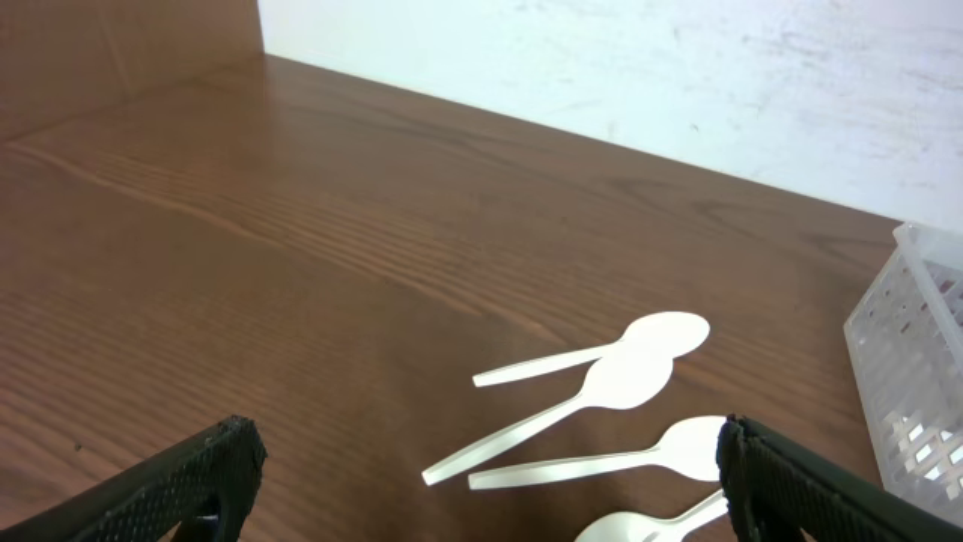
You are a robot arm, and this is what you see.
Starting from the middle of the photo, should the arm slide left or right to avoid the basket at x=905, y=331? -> Left.
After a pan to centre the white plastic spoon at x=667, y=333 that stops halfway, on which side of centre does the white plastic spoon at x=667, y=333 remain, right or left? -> Right.
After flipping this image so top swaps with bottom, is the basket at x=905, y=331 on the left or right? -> Right.
